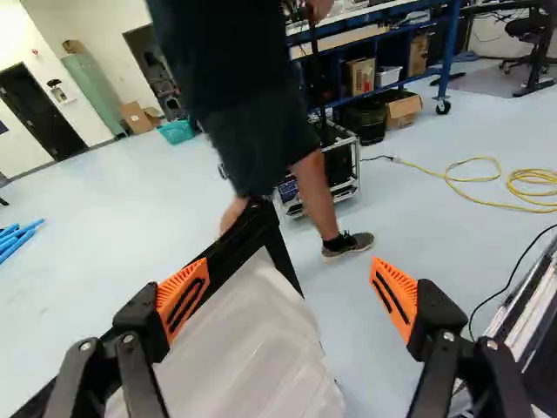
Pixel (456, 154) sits 1.6 m from the camera.
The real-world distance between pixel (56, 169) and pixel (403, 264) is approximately 7.2 m.
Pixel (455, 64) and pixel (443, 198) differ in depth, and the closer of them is pixel (443, 198).
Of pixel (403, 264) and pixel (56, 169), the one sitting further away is pixel (56, 169).
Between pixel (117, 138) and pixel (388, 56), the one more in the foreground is pixel (388, 56).
